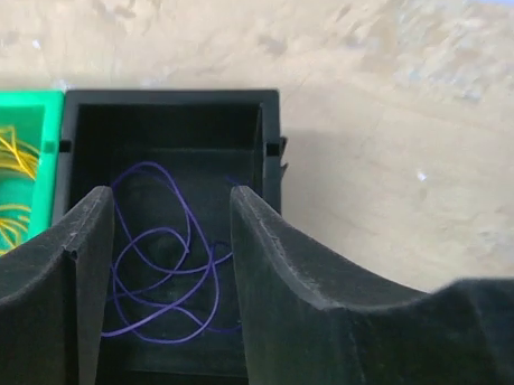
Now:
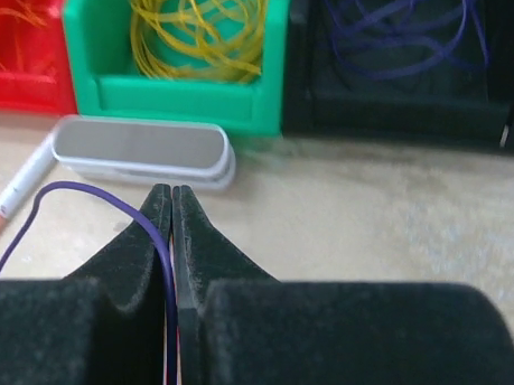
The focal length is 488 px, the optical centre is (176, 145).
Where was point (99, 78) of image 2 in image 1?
out of view
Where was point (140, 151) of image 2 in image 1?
out of view
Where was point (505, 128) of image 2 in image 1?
out of view
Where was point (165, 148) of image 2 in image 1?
out of view
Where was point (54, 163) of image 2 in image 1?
out of view
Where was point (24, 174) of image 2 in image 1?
out of view
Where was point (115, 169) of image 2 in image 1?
out of view
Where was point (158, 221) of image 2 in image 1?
on the gripper
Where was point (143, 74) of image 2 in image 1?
out of view
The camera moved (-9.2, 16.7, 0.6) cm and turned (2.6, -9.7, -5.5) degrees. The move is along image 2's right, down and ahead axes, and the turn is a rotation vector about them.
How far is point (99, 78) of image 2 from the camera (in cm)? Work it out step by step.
Same point in image 1: out of view, so can't triangulate
Depth by eye ≈ 28.4 cm
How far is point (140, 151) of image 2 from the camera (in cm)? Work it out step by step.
Same point in image 1: out of view, so can't triangulate
Depth by eye ≈ 27.1 cm
